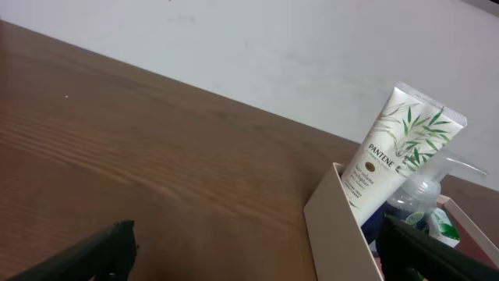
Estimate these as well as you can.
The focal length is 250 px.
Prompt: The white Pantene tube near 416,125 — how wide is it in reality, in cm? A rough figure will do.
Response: 6 cm

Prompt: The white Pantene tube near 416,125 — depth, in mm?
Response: 240 mm

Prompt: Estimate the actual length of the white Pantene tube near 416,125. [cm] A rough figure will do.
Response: 12 cm

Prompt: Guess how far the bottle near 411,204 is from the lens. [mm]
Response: 287 mm

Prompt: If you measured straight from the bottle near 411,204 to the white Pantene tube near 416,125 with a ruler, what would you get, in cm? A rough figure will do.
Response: 10 cm

